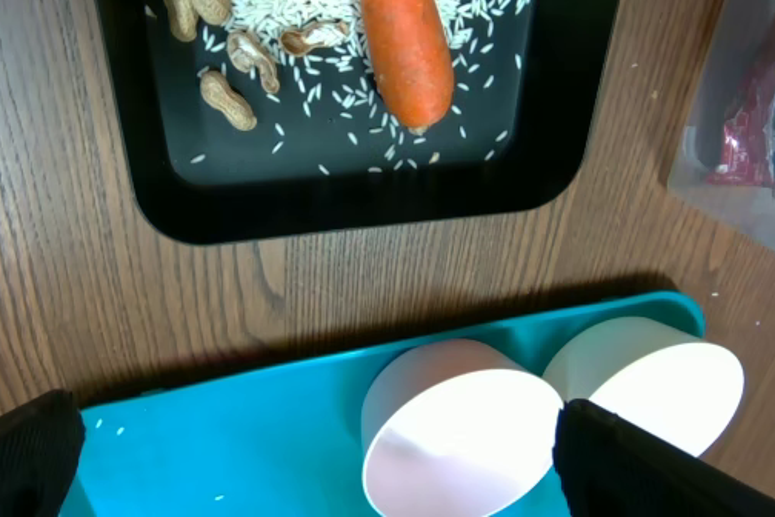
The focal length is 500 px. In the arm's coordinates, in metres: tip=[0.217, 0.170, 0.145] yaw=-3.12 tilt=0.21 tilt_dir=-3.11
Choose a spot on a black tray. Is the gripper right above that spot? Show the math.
Black tray: pixel (254, 194)
Where the gripper would land: (249, 172)
Error right in the image ≈ 0.001 m
Error up in the image ≈ -0.010 m
Image right, in the arm's axes = (cos(yaw), sin(yaw)) = (cos(-3.12), sin(-3.12)) = (-1.000, -0.022)
Image up, in the arm's axes = (-sin(yaw), cos(yaw)) = (0.022, -1.000)
Move = error right × image right + error up × image up = 0.001 × (-1.000, -0.022) + (-0.010) × (0.022, -1.000) = (-0.001, 0.010) m
Target = tip + move = (0.217, 0.170) + (-0.001, 0.010) = (0.216, 0.180) m
Length of the move = √((-0.001)² + 0.010²) = 0.010 m
Lined up (within 0.02 m)? 0.010 < 0.02, so yes
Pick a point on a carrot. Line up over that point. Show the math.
Carrot: pixel (405, 31)
Where the gripper would land: (249, 172)
Error right in the image ≈ 0.058 m
Error up in the image ≈ 0.061 m
Image right, in the arm's axes = (cos(yaw), sin(yaw)) = (cos(-3.12), sin(-3.12)) = (-1.000, -0.022)
Image up, in the arm's axes = (-sin(yaw), cos(yaw)) = (0.022, -1.000)
Move = error right × image right + error up × image up = 0.058 × (-1.000, -0.022) + 0.061 × (0.022, -1.000) = (-0.057, -0.062) m
Target = tip + move = (0.217, 0.170) + (-0.057, -0.062) = (0.160, 0.108) m
Length of the move = √((-0.057)² + (-0.062)²) = 0.084 m
Lined up already (within 0.02 m)? 0.084 ≥ 0.02, so no
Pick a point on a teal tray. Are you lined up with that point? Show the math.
Teal tray: pixel (234, 445)
Where the gripper would land: (249, 172)
Error right in the image ≈ -0.018 m
Error up in the image ≈ -0.172 m
Image right, in the arm's axes = (cos(yaw), sin(yaw)) = (cos(-3.12), sin(-3.12)) = (-1.000, -0.022)
Image up, in the arm's axes = (-sin(yaw), cos(yaw)) = (0.022, -1.000)
Move = error right × image right + error up × image up = -0.018 × (-1.000, -0.022) + (-0.172) × (0.022, -1.000) = (0.014, 0.172) m
Target = tip + move = (0.217, 0.170) + (0.014, 0.172) = (0.231, 0.342) m
Length of the move = √(0.014² + 0.172²) = 0.173 m
Lined up (within 0.02 m)? 0.173 ≥ 0.02, so no
